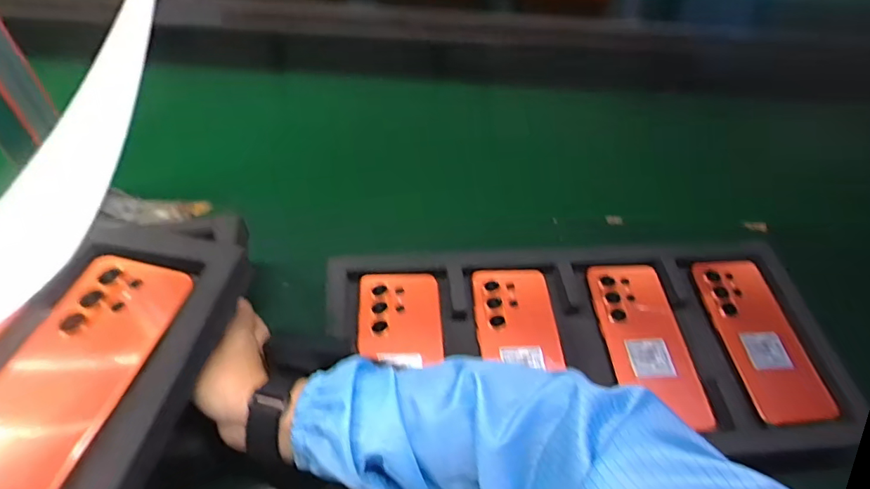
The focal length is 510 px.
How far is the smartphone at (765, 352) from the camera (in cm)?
52.7
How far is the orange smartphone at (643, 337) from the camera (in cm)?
50.6
